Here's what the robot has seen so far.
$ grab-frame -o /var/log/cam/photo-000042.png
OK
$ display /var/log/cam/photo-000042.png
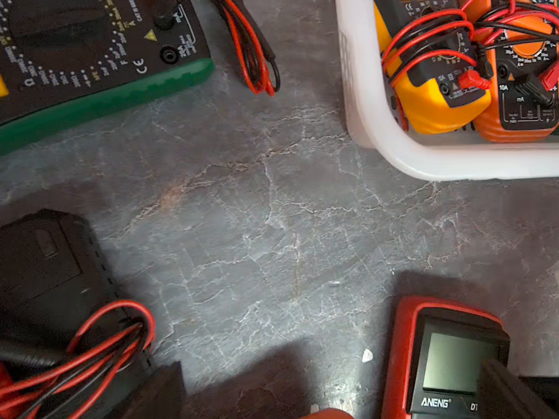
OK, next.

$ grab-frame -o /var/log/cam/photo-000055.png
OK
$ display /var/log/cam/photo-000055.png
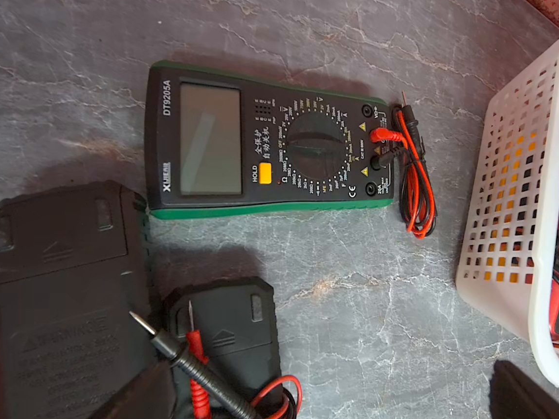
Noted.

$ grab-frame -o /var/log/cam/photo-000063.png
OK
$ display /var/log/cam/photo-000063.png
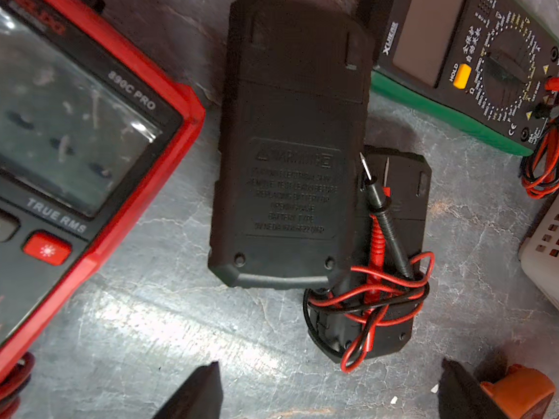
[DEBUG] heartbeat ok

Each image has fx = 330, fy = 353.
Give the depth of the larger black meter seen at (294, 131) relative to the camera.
14.0 centimetres
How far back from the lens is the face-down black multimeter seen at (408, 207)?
18.8 centimetres
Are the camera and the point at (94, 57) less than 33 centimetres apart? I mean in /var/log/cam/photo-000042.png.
yep
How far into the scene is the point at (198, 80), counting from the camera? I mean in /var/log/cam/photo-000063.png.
16.6 centimetres
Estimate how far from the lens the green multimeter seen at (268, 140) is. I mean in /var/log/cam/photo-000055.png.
21.4 centimetres
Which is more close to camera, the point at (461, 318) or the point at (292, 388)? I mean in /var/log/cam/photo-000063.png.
the point at (292, 388)
